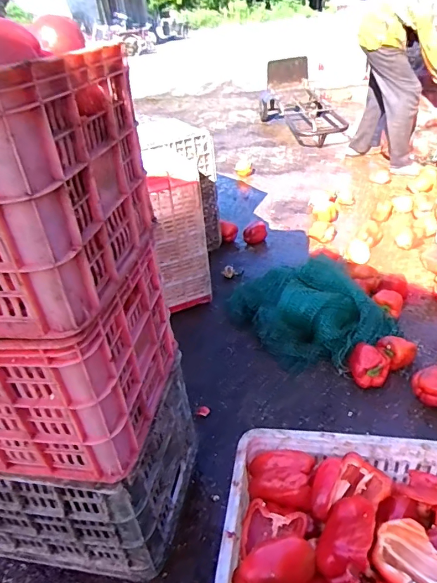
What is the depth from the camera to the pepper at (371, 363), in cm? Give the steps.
Opposite edges: (366, 343), (366, 389)
Physical span across the view: about 12.3 cm
Apparent span = 389 - 343 = 46 px
Focal length: about 430 px
Distance = focal length * physical span / apparent span = 430 * 12.3 / 46 = 115.0 cm
